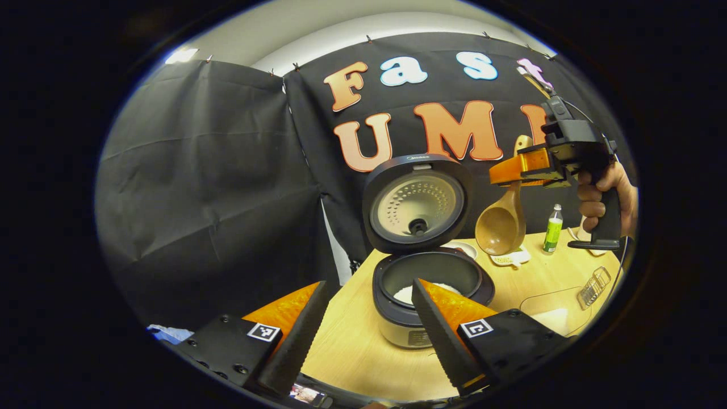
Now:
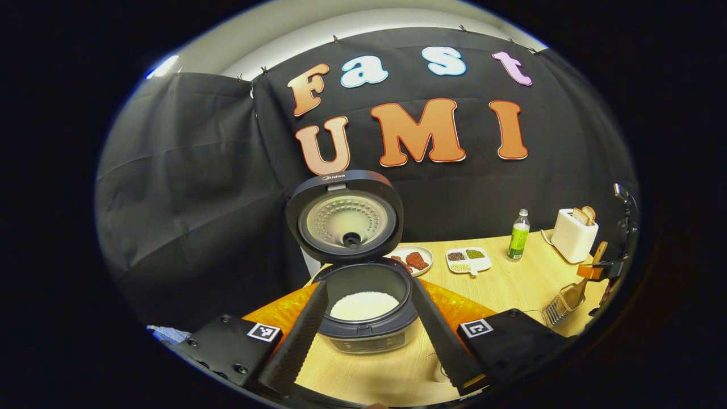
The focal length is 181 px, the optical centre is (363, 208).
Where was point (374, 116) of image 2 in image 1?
[417, 114]
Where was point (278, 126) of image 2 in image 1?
[313, 122]
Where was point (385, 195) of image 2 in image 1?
[461, 179]
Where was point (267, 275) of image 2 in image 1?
[297, 273]
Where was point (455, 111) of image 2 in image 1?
[492, 113]
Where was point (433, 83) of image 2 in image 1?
[470, 86]
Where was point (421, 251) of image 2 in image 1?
[463, 246]
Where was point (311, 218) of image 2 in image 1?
[385, 202]
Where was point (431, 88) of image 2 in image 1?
[469, 91]
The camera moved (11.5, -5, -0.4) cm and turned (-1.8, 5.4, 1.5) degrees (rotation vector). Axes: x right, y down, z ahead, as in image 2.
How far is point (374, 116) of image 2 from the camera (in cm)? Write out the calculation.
In image 1: (417, 114)
Lens distortion: too large to triangulate
Depth by eye ≈ 69.0 cm
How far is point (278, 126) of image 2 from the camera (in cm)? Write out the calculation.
In image 1: (313, 122)
Lens distortion: too large to triangulate
Depth by eye ≈ 90.5 cm
